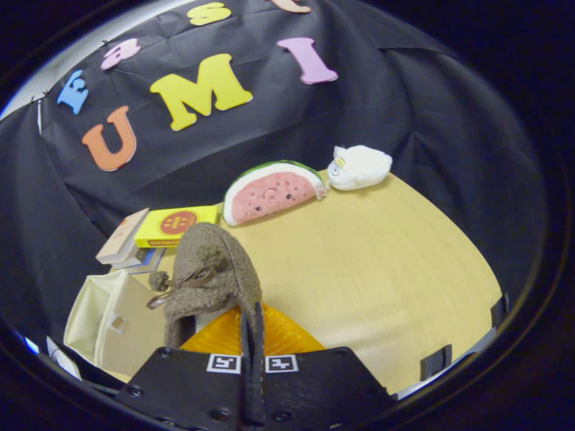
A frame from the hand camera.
As for the orange ribbed sole at (278, 337) and the yellow box at (176, 227), the farther away is the yellow box.
The camera sees the light wooden table at (369, 269) at a depth of 32.7 cm.
In this image, the depth of the white plush at (359, 167) is roughly 49.9 cm.
The watermelon-slice plush at (269, 194) appears at a camera distance of 52.4 cm.
In this photo, of pixel (351, 297) and pixel (396, 145), the one closer to the camera is pixel (351, 297).
Between pixel (307, 199) and pixel (341, 286), the one lying at greater depth is pixel (307, 199).
